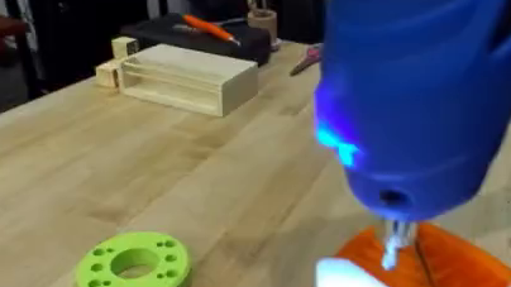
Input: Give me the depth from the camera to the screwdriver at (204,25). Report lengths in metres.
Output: approximately 0.819 metres
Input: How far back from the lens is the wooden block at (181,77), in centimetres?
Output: approximately 68.0 centimetres
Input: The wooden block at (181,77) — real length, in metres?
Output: approximately 0.212 metres
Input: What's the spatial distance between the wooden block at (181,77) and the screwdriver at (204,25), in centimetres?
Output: approximately 18.9 centimetres
